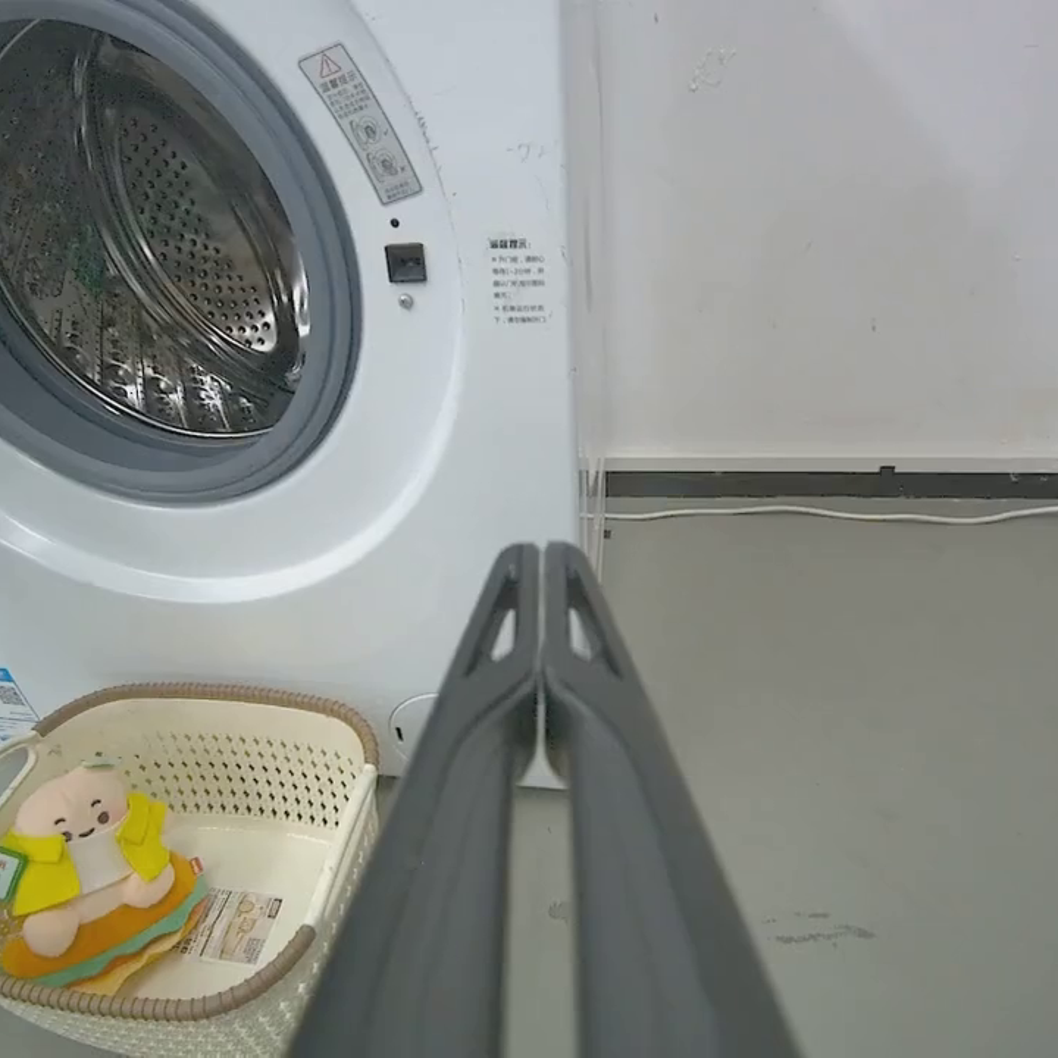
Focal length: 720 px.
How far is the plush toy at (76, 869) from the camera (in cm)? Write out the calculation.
Real size ≈ 13.7 cm
Opposite edges: (40, 787), (116, 960)
Size in the image = sqrt((116 - 40)^2 + (960 - 787)^2) = 189 px
Distance = focal length * real size / size in the image = 720 * 13.7 / 189 = 52.2 cm
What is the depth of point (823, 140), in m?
0.785
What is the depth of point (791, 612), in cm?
83.9
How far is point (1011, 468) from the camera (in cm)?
94.2
